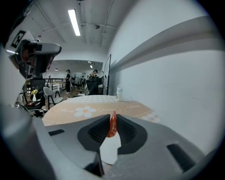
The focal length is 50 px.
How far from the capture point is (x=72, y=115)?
1.002 ft

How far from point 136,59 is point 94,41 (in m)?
3.298

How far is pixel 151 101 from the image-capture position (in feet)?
1.739

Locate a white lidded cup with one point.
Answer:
(119,95)

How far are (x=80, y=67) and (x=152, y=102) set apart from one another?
6.335 meters

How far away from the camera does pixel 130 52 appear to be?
0.698m

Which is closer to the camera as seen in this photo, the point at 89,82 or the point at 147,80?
the point at 147,80

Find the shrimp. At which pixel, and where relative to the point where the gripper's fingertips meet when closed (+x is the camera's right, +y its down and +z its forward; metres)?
(113, 127), offset (0.007, 0.026, -0.011)

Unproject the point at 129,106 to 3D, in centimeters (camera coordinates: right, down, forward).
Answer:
(18.2, 20.3, 56.6)

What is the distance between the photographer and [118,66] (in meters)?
1.530

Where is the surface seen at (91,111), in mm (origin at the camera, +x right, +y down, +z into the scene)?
(-180, 192, 414)

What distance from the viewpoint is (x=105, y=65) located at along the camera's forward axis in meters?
2.044

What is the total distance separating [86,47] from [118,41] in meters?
2.700

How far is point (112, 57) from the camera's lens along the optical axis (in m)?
1.745

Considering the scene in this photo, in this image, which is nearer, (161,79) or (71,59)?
(161,79)

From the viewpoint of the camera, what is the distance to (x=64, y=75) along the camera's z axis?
447.0 centimetres

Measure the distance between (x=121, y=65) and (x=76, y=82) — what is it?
5.401 metres

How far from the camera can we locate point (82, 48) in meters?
2.609

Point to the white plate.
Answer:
(109,150)
